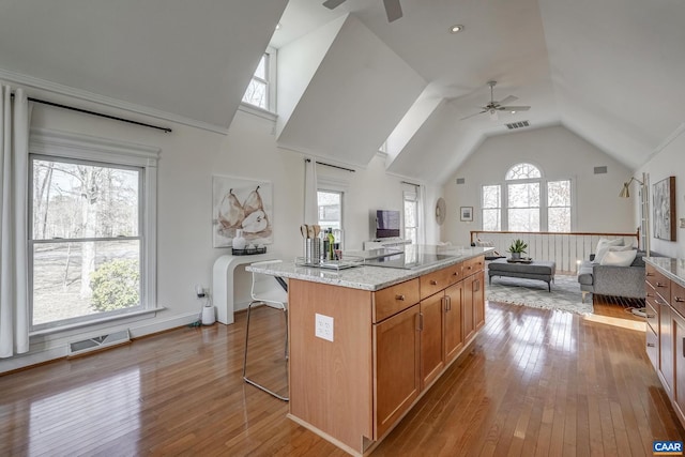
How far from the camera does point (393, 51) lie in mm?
4500

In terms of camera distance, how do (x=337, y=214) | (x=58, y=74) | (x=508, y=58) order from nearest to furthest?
(x=58, y=74), (x=508, y=58), (x=337, y=214)

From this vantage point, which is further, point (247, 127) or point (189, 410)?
point (247, 127)

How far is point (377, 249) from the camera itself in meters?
3.07

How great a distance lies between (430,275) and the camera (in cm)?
217

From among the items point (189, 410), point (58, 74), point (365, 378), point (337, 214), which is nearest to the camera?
point (365, 378)

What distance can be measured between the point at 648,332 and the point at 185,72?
4844 mm

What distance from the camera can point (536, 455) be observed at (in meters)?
1.67

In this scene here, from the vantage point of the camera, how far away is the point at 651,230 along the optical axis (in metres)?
5.44

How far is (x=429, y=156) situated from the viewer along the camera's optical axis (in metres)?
7.94

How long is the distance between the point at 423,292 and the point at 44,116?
3.55 meters

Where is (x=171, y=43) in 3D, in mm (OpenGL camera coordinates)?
(-1638, 1777, -3062)

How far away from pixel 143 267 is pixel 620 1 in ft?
16.3

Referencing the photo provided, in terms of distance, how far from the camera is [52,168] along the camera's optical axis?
2.93m

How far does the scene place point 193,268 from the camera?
3904 millimetres

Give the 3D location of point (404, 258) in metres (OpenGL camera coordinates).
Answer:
(0.49, -0.24, -2.52)

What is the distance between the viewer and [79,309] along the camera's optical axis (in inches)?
122

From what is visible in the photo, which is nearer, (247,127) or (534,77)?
(247,127)

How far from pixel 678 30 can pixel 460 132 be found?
559 centimetres

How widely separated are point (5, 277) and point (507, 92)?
24.3 ft

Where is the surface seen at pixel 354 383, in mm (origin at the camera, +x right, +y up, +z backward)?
(65, -820, -1686)

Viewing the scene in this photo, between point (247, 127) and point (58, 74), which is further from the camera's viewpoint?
point (247, 127)

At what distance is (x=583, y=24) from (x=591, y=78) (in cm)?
140
